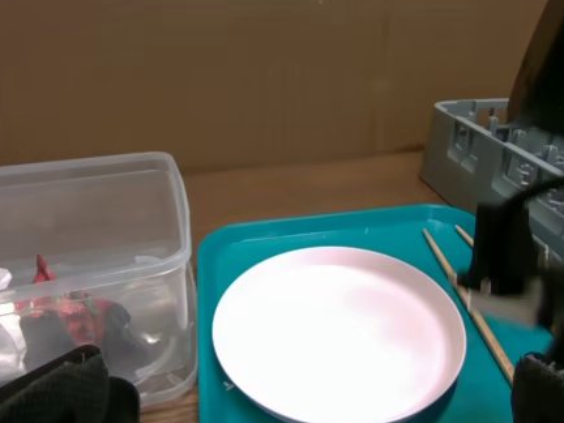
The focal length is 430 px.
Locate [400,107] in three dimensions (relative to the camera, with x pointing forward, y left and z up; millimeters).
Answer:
(635, -180, 157)

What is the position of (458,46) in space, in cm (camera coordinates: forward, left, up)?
(61.0, -26.2, 24.4)

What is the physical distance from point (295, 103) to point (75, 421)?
1.798 feet

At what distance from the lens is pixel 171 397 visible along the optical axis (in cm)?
28.2

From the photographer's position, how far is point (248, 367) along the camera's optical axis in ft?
0.949

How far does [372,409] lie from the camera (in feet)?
0.867

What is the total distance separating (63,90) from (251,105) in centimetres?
22.8

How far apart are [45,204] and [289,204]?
0.258m

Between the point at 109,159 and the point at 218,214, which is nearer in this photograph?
the point at 109,159

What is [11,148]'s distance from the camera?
0.547 metres

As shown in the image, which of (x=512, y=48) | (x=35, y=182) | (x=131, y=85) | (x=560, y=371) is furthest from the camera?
(x=512, y=48)

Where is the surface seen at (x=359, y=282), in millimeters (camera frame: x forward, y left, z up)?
(372, -70, -63)

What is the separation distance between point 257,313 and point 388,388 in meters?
0.114

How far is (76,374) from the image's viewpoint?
0.280 feet

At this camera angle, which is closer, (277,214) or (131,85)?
(277,214)

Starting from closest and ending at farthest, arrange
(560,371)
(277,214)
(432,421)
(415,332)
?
(560,371) → (432,421) → (415,332) → (277,214)

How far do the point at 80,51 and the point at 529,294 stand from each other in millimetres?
530

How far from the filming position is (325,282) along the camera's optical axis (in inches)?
14.69

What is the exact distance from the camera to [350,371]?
29.1 centimetres

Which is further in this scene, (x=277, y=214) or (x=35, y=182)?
(x=277, y=214)

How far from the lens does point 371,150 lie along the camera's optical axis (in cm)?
65.8

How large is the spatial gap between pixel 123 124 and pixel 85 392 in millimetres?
521

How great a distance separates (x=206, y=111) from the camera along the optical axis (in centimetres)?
57.5
